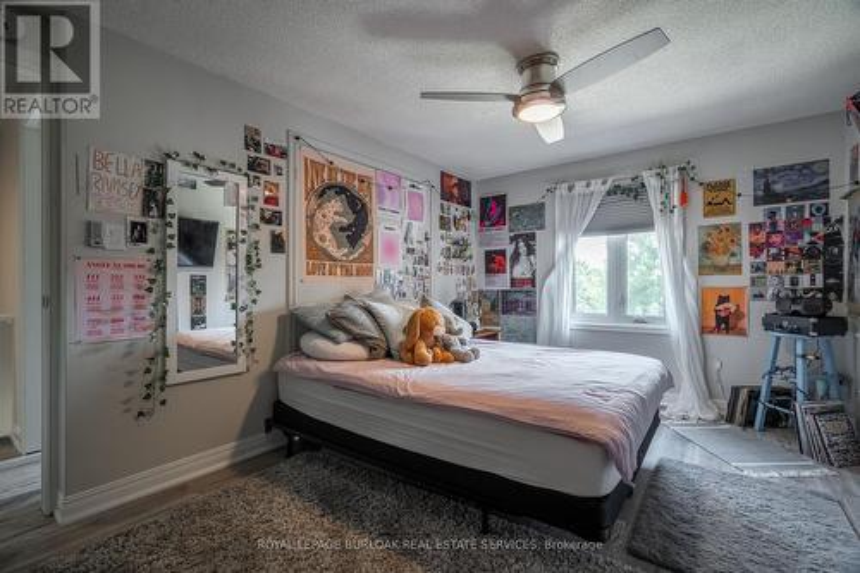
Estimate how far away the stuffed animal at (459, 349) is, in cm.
256.4
